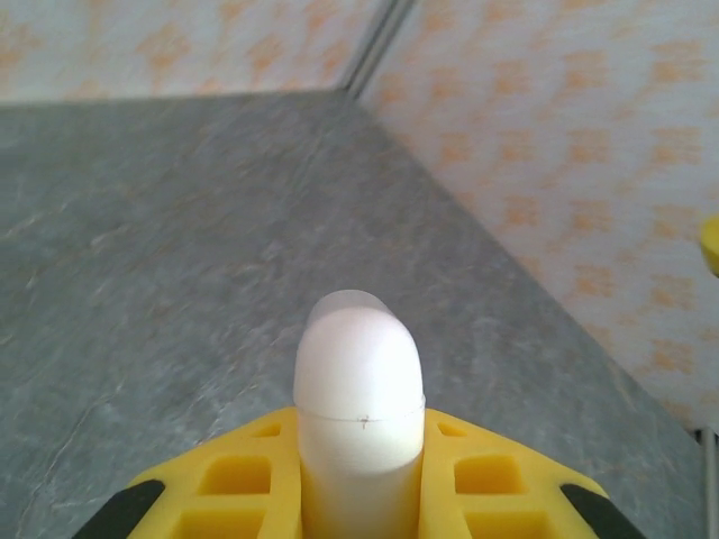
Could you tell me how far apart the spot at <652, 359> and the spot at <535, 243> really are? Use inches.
9 inches
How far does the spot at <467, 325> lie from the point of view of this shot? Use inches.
19 inches
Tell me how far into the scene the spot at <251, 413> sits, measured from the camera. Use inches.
12 inches
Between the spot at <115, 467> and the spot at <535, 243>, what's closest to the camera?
the spot at <115, 467>
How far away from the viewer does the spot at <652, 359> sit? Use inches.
24 inches
